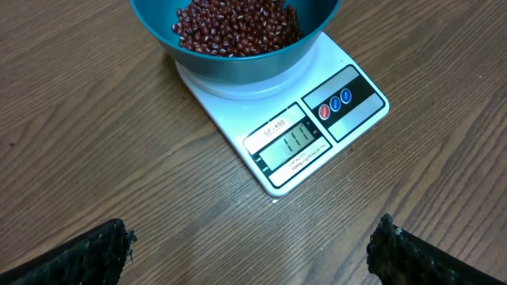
Ignoring horizontal offset, is the blue bowl at pixel column 249, row 70 down or up from the scale at pixel column 289, row 118 in the frame?
Up.
Picture-wise, is the blue bowl at pixel column 249, row 70 up or down from the display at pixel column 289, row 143?
Up.
Looking at the gripper camera image, is the display wider than 3.8 cm?
No.
